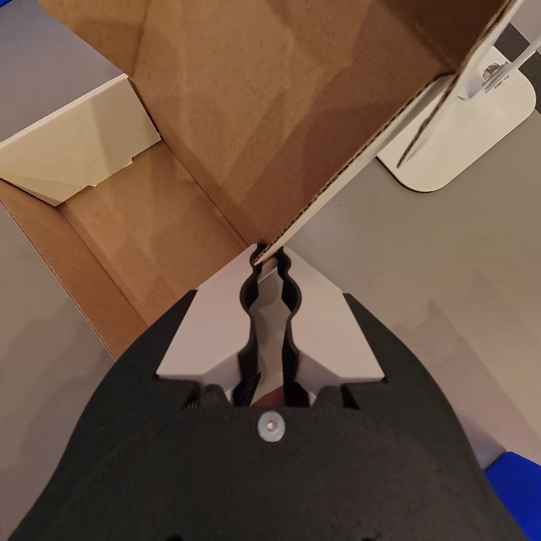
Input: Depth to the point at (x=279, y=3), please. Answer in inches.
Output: 3.5 in
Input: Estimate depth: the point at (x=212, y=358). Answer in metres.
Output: 0.068 m
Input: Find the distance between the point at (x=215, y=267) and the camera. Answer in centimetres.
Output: 18.5 cm
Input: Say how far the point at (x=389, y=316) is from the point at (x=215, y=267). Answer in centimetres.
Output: 14.8 cm
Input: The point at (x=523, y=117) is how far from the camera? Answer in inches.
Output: 8.3 in
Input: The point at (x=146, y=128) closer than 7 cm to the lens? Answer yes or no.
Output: no
